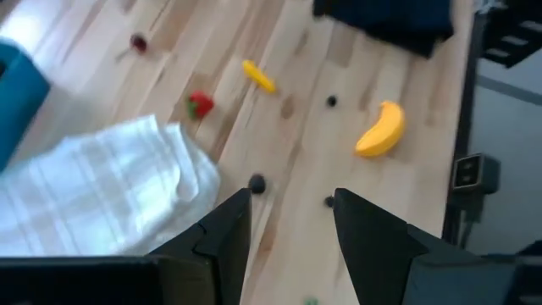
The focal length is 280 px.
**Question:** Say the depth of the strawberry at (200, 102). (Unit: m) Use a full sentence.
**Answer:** Measured from the camera, the strawberry at (200, 102) is 0.366 m away.

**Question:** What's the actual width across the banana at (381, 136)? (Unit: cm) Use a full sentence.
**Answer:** Side to side, the width of the banana at (381, 136) is about 3.8 cm.

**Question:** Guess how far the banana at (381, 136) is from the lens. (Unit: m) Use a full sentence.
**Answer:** The estimated depth of the banana at (381, 136) from the camera is 0.368 m.

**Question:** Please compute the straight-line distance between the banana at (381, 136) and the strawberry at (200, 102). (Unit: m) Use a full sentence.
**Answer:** The distance from the banana at (381, 136) to the strawberry at (200, 102) is 0.247 m.

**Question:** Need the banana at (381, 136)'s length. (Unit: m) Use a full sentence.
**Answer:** The longest measurement of the banana at (381, 136) is around 0.085 m.

